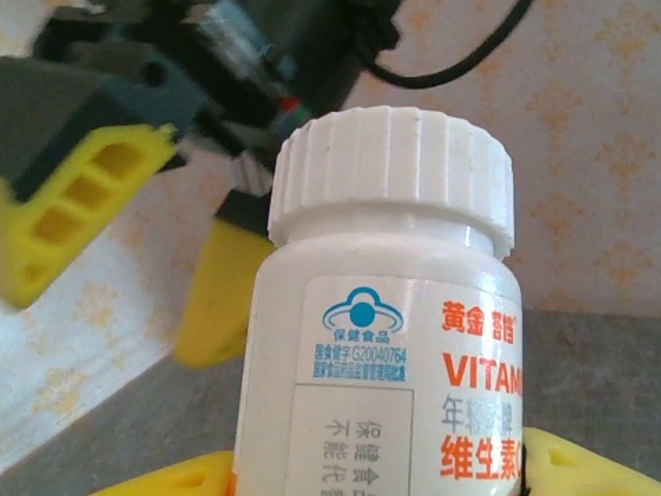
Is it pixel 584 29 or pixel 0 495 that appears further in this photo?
pixel 584 29

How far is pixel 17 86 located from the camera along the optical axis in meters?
0.145

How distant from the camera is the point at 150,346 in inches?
25.74

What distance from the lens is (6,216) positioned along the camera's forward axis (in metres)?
0.130

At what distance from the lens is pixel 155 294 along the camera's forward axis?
2.178 feet

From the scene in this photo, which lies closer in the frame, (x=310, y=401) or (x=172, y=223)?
(x=310, y=401)

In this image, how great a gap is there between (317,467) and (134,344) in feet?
2.040

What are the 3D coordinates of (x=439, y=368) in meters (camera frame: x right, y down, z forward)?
(0.013, 0.015, 0.065)

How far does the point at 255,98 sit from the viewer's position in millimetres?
171

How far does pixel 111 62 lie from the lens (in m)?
0.138

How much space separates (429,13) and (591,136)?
8.79 inches

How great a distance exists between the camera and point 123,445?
1.679 feet

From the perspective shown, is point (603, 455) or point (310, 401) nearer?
point (310, 401)

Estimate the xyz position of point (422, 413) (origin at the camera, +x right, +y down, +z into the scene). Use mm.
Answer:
(11, 20, 63)

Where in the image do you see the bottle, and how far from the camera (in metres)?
(389, 391), 0.063 metres

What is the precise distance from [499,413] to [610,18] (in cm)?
57.9

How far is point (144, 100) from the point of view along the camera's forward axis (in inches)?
5.28

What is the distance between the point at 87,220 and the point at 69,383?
1.623 feet
